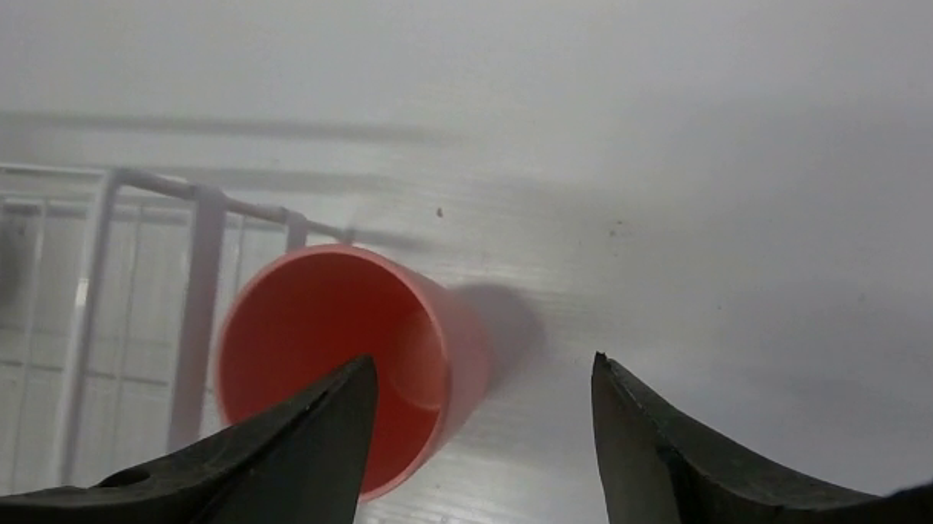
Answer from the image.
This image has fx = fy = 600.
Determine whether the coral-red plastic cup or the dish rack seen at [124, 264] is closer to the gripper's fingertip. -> Closest is the coral-red plastic cup.
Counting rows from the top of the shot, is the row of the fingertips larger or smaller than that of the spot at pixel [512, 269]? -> The row number is larger for the fingertips.
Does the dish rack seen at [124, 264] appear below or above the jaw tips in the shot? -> In the shot, the dish rack seen at [124, 264] is above the jaw tips.
